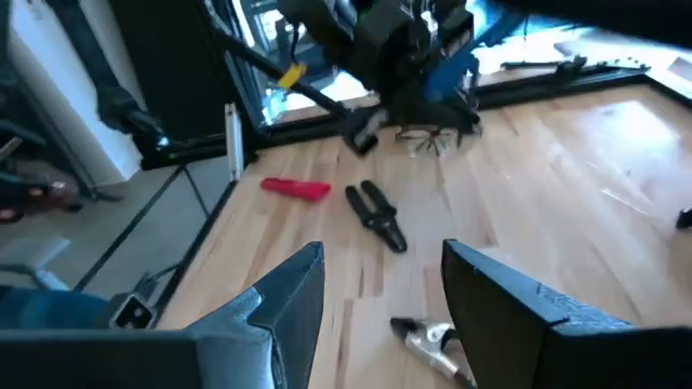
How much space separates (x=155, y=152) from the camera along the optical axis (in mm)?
777

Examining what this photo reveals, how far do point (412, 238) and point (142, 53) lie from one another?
626 millimetres

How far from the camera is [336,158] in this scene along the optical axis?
0.64 metres

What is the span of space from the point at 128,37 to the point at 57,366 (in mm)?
798

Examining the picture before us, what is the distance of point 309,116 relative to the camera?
30.71 inches

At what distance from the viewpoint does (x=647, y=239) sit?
13.95 inches

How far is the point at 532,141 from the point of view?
1.768 ft

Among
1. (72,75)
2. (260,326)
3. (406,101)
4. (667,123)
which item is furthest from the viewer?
(72,75)

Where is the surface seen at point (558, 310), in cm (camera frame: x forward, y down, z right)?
(6.3, 2.1, 3.8)

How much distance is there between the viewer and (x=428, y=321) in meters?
0.33

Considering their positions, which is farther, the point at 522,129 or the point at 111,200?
the point at 111,200

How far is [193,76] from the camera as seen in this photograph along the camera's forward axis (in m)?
0.68

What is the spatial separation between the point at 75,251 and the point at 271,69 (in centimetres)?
210.1

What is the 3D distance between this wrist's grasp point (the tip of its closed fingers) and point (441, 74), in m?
0.28

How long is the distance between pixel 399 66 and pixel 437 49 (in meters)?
0.04

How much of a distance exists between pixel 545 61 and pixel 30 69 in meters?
2.79

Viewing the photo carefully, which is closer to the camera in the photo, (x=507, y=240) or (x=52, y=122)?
(x=507, y=240)

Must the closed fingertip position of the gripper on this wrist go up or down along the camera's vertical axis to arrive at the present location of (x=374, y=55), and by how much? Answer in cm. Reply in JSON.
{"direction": "up", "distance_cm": 15.4}

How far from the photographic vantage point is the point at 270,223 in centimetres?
52.5

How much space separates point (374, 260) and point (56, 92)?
106.72 inches

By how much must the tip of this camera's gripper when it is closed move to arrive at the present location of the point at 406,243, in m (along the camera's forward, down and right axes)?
(0.311, 0.039, 0.054)

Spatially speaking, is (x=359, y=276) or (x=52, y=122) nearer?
(x=359, y=276)

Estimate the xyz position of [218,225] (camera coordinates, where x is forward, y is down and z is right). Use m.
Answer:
(0.551, 0.046, -0.210)

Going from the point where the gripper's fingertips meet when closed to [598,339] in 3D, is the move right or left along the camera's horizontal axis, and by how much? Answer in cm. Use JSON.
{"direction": "right", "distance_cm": 2.3}

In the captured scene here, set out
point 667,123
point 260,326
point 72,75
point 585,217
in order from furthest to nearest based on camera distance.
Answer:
point 72,75 > point 667,123 > point 585,217 > point 260,326

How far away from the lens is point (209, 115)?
2.421 feet

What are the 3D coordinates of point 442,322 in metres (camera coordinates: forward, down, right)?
(0.325, 0.118, 0.085)
